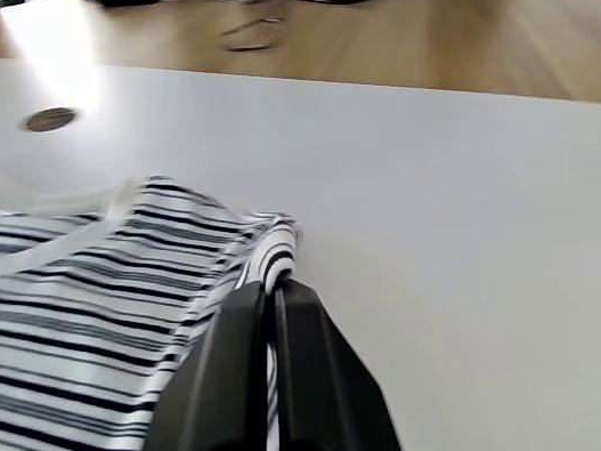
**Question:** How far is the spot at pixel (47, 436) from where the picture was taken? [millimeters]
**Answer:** About 114 mm.

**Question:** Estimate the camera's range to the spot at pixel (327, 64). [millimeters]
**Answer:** About 385 mm.

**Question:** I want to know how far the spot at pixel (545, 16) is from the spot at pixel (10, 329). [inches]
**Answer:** About 25.3 in.

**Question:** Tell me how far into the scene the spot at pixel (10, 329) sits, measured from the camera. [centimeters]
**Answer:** About 14.1 cm.

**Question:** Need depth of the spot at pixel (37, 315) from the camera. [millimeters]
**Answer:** About 145 mm.

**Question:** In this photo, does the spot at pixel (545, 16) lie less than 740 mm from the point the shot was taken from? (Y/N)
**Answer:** Y.

